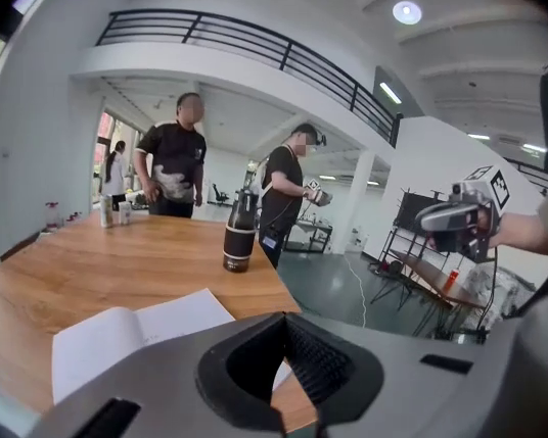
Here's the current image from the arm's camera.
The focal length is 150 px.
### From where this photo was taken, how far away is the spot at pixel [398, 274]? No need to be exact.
225 cm.

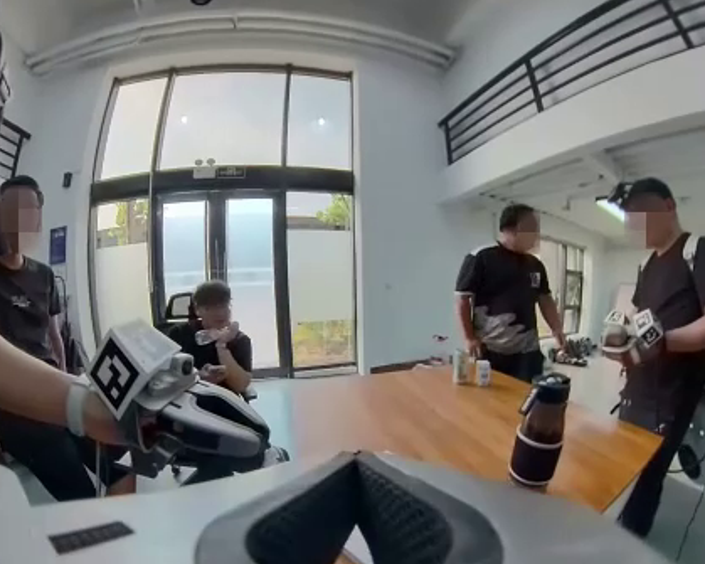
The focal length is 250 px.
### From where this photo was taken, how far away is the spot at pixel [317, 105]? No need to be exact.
346 cm.

